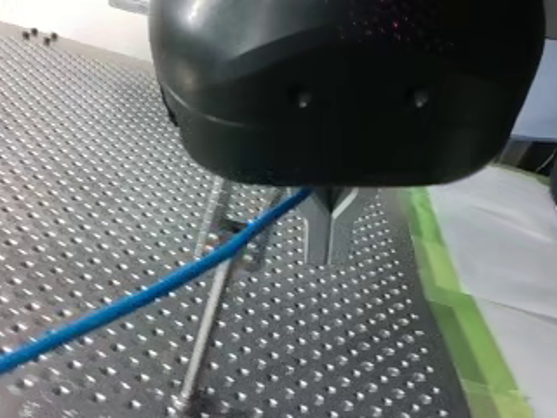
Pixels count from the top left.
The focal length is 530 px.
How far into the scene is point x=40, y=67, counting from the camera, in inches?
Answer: Looks like 27.9 inches.
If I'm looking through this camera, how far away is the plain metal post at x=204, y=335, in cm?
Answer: The depth is 28.3 centimetres.
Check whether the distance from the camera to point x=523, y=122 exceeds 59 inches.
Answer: No.
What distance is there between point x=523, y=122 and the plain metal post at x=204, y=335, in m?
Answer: Roughly 0.823 metres.
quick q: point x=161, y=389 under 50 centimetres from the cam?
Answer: Yes.
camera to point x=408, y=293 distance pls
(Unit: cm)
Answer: 47.4 centimetres from the camera.
